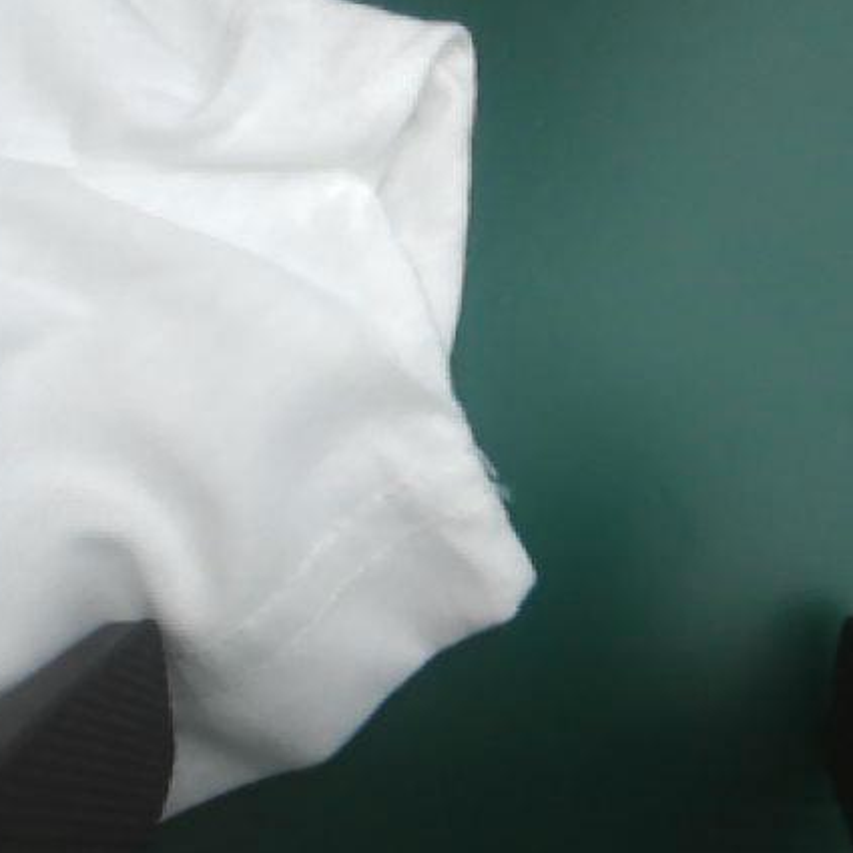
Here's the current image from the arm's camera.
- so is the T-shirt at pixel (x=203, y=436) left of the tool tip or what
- Yes.
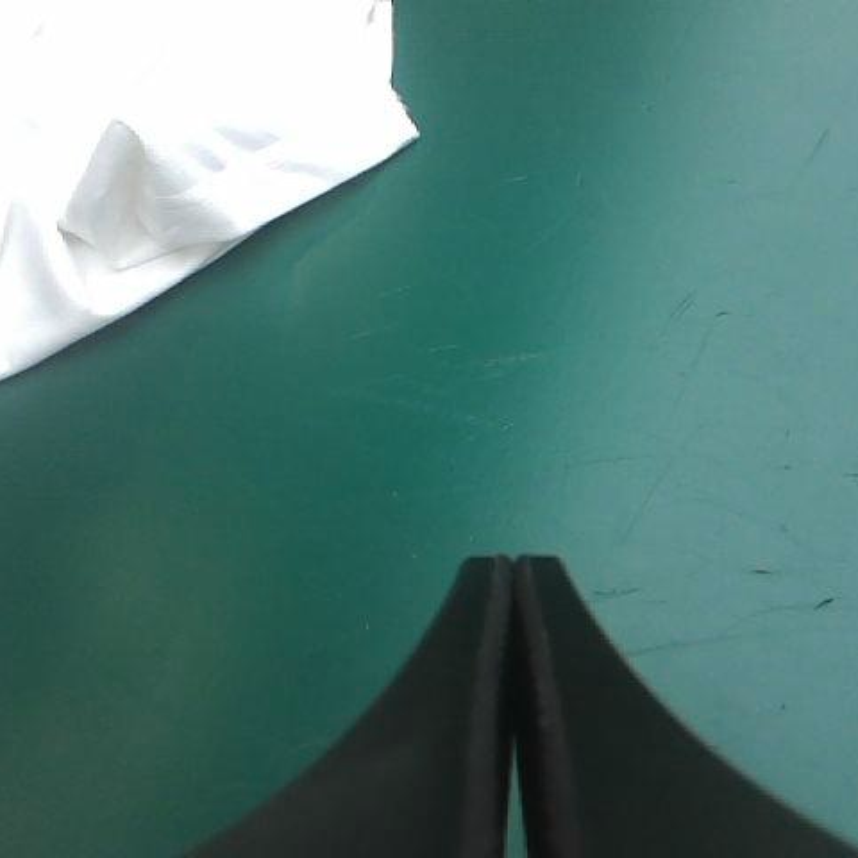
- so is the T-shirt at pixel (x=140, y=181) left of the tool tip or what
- Yes.
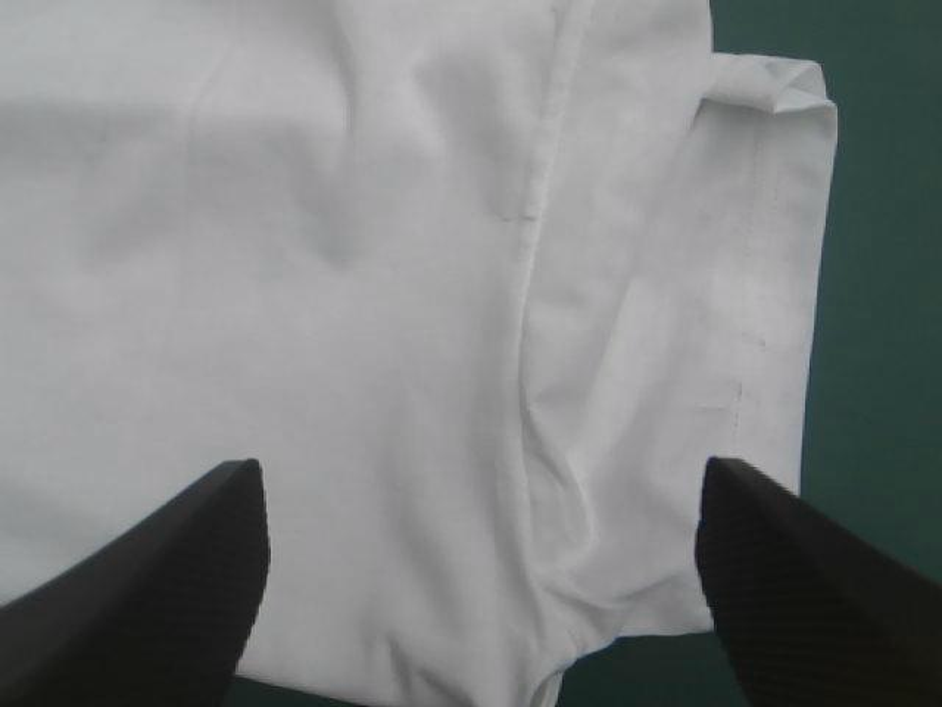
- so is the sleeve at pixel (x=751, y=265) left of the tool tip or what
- No.
